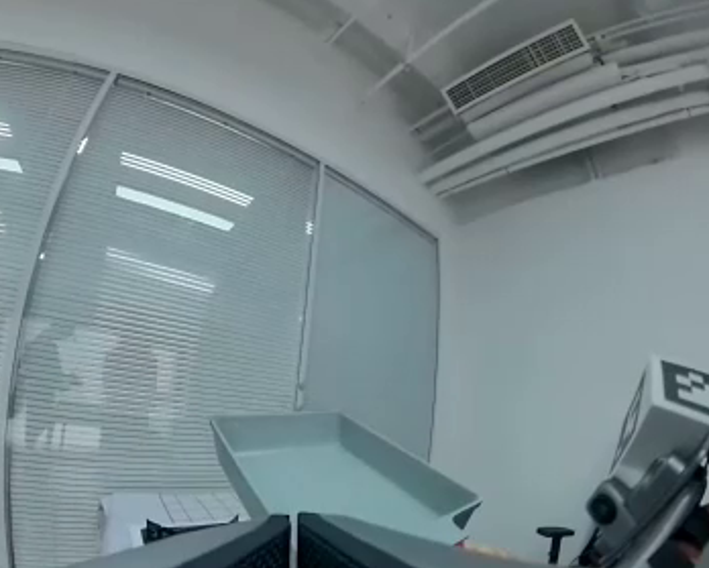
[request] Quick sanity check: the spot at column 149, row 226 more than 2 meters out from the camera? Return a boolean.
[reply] False
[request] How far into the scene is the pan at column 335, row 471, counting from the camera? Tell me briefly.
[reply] Estimated at 0.26 meters.
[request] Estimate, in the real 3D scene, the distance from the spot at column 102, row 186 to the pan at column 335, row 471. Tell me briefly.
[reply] Roughly 1.24 meters in a straight line.
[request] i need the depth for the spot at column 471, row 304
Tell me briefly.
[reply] Looks like 2.10 meters.
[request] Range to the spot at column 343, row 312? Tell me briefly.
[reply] Around 1.51 meters.
